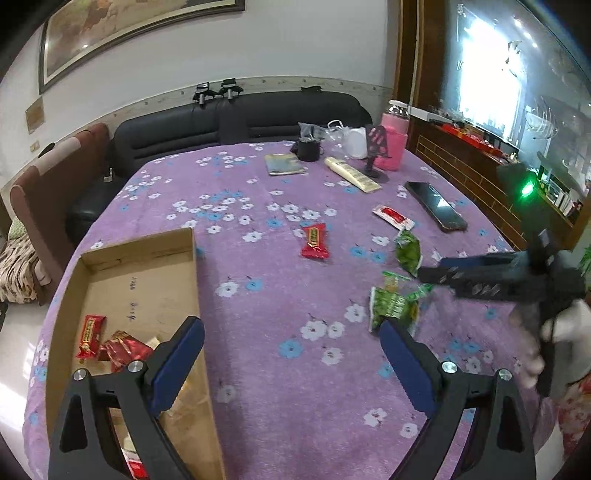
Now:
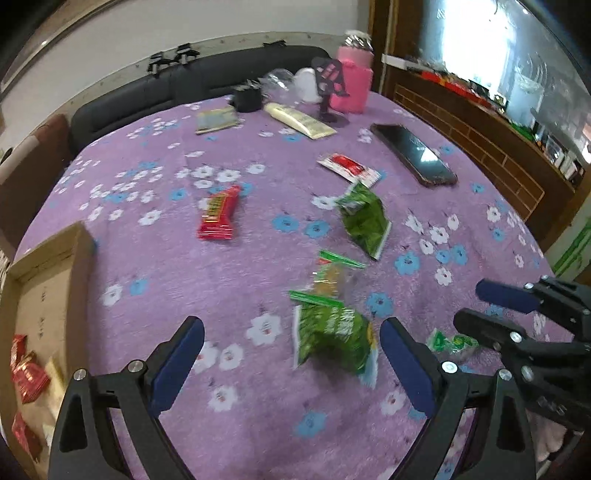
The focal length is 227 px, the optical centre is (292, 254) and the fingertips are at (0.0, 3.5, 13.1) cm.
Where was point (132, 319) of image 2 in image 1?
[254, 308]
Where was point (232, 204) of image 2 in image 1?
[322, 236]
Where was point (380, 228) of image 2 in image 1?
[417, 258]
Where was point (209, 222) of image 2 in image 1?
[311, 246]
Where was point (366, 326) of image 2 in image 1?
[410, 309]
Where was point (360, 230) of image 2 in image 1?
[405, 258]
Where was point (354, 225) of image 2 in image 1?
[401, 255]
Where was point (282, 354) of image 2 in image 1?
[367, 328]
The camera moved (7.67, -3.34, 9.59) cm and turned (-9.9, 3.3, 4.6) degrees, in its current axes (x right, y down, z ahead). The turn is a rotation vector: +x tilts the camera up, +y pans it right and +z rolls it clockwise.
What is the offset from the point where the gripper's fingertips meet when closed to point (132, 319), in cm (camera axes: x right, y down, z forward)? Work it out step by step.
In image 1: (254, 308)
Lens distortion: too large to triangulate
Estimated depth ≈ 14.6 cm
Right of the camera ≈ -13.0 cm
Down from the camera ≈ 5.3 cm
Offset = (right, down, depth) − fingertips = (-13.0, 5.3, 14.6) − (0.0, 3.5, 13.1) = (-13.0, 1.8, 1.5) cm
Between the fingers? no
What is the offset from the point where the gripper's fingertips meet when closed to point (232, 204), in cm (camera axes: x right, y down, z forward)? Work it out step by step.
In image 1: (322, 236)
Lens distortion: small
Corrected for the turn = (322, 236) rotated by (9.9, -3.3, -4.6) degrees = (306, 194)
Shift in x = 306 − 232 = 74 px
Pixels from centre = 306 − 292 = 14 px
Depth = (focal length × move right − pixels from centre × move ahead) / shift = (227 × 7.67 − 14 × 9.59) / 74 = (1741.09 − 134.26) / 74 = 1606.83 / 74 = 21.7 cm
Right of the camera ≈ -5.9 cm
Down from the camera ≈ -5.0 cm
Offset = (right, down, depth) − fingertips = (-5.9, -5.0, 21.7) − (0.0, 3.5, 13.1) = (-5.9, -8.5, 8.6) cm
Between the fingers? no
